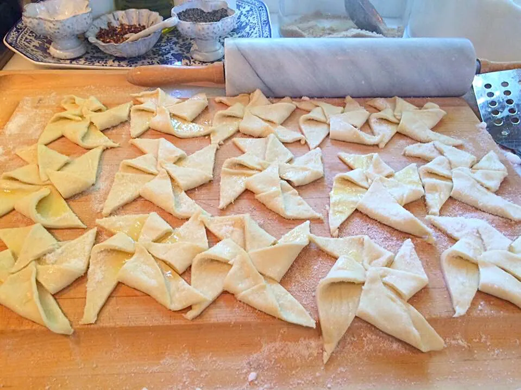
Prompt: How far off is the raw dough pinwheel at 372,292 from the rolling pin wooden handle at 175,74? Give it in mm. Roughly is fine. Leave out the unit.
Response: 311

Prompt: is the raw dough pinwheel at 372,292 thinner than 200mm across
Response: yep

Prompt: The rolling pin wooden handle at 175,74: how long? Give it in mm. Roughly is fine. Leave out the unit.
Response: 99

